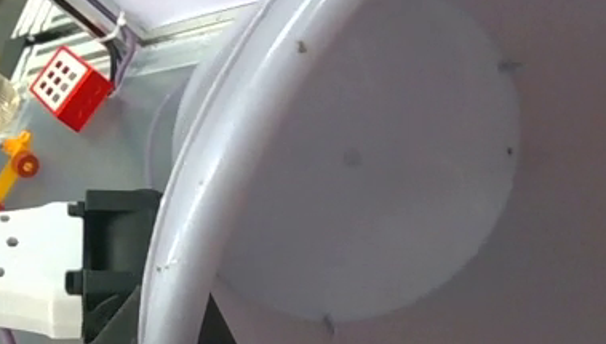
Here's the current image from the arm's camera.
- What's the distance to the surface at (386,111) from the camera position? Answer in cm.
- Looks like 17.3 centimetres.
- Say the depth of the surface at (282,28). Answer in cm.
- I'd say 9.2 centimetres.
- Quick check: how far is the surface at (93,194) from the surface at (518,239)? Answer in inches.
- 9.8 inches
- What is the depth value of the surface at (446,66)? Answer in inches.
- That's 6.8 inches.
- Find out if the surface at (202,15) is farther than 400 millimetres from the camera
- yes
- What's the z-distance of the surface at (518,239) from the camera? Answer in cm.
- About 20.0 centimetres.
